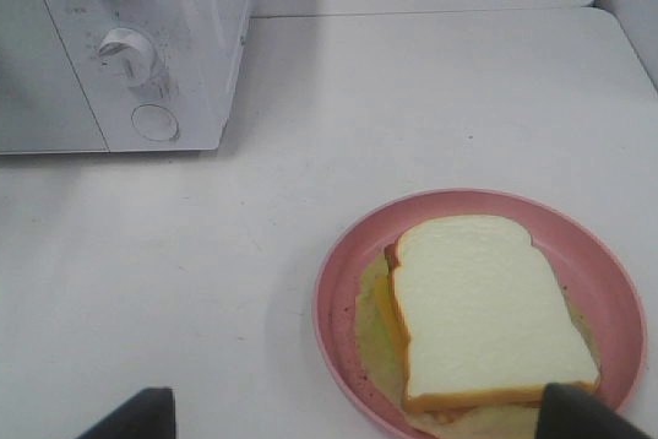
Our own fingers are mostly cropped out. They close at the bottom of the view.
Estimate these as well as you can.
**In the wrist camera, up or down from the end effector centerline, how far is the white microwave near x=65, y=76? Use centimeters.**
4.3 up

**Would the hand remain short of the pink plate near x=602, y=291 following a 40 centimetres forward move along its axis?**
no

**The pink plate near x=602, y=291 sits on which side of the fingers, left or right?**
right

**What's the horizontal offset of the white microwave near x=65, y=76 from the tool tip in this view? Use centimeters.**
20.9 left

